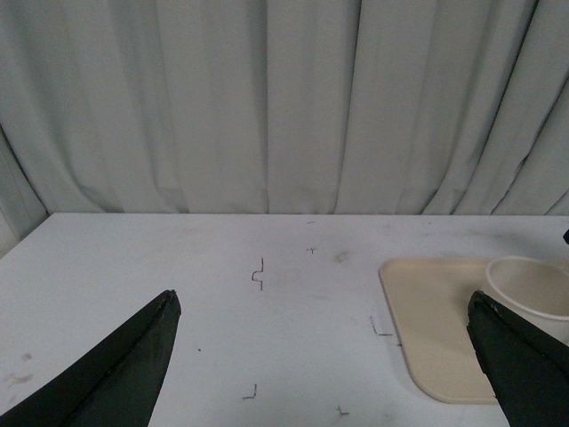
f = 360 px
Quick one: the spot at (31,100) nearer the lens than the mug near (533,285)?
no
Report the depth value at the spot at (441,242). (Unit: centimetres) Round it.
57 cm.
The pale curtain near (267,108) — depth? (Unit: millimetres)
Maybe 510 mm.
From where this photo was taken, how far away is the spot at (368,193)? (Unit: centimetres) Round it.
The depth is 60 cm.
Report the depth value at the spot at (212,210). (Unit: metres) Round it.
Roughly 0.63 m from the viewpoint.
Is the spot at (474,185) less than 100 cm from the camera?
yes
